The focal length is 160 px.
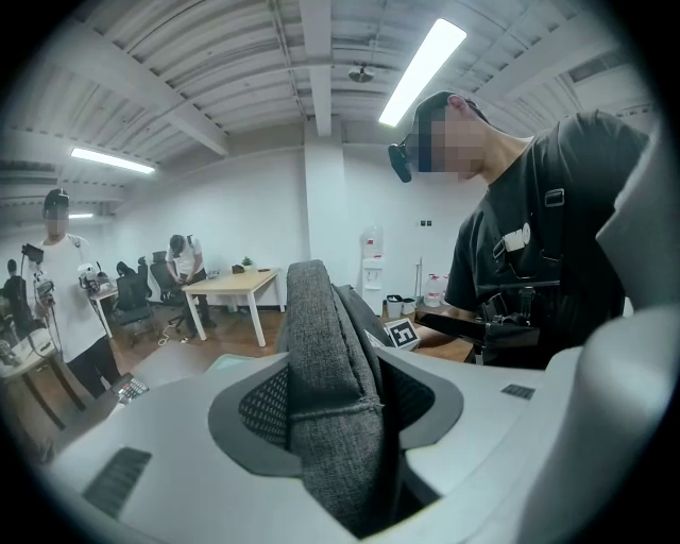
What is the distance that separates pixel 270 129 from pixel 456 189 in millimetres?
3164

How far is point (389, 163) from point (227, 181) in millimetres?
2513

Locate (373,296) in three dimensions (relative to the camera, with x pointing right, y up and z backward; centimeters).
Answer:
(49.2, -37.6, -216.6)

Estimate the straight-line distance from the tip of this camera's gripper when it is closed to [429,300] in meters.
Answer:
2.675

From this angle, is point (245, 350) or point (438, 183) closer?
point (245, 350)

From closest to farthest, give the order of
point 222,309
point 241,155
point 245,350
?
1. point 245,350
2. point 241,155
3. point 222,309

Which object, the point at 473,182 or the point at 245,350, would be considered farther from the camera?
the point at 473,182

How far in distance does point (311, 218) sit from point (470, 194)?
278.1 centimetres

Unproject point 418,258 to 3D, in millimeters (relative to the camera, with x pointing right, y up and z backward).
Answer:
(1288, 179, -2416)

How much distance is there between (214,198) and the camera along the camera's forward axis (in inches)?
81.81

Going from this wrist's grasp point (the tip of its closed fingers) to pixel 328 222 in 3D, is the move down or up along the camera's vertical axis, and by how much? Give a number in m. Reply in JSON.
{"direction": "up", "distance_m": 0.685}

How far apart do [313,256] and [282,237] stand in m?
0.605

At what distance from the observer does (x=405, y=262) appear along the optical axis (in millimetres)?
2419

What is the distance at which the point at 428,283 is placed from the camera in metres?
2.366

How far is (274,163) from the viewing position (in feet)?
6.718

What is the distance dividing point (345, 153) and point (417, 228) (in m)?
1.578

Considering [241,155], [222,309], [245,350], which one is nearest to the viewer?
[245,350]

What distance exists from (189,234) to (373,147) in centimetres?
332.3

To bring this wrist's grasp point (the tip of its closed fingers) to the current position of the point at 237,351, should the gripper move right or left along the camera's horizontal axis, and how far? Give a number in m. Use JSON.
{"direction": "left", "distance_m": 1.135}

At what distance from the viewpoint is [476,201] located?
224.3 centimetres

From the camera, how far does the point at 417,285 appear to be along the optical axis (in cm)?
248.7

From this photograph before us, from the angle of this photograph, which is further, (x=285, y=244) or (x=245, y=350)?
(x=285, y=244)

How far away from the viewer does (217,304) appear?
238.4 cm

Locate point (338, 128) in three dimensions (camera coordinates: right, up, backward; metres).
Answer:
(0.008, 2.005, -1.830)

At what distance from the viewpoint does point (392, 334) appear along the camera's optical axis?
362 millimetres

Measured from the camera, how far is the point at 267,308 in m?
2.503

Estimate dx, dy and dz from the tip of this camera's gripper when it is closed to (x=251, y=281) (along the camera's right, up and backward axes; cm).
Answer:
(-103.9, -8.0, -166.6)
